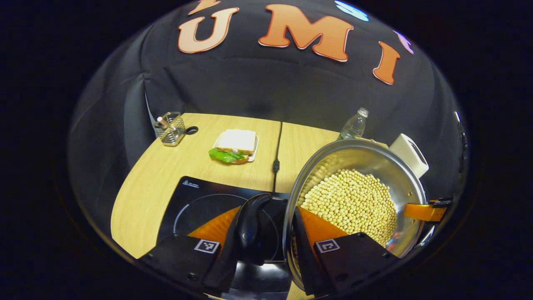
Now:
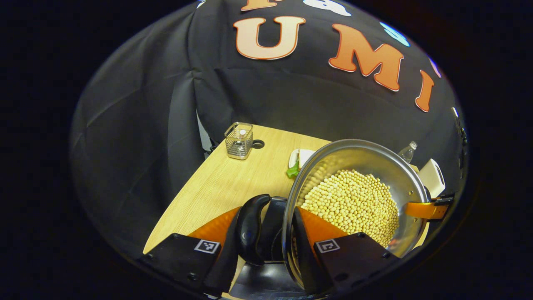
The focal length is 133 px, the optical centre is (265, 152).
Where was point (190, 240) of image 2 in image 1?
on the gripper
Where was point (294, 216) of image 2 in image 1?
on the gripper
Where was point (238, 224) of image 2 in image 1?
on the gripper
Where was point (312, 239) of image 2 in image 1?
on the gripper
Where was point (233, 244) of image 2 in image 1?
on the gripper
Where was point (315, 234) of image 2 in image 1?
on the gripper
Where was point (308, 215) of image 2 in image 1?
on the gripper
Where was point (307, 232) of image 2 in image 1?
on the gripper
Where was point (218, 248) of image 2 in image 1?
on the gripper
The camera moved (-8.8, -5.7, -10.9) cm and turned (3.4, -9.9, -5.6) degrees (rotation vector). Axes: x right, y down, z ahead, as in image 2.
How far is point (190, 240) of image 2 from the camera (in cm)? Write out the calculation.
Match in image 1: it moves with the camera, so can't triangulate
Depth ≈ 6.0 cm
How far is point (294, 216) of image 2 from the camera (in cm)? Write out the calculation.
Match in image 1: it moves with the camera, so can't triangulate
Depth ≈ 11.7 cm
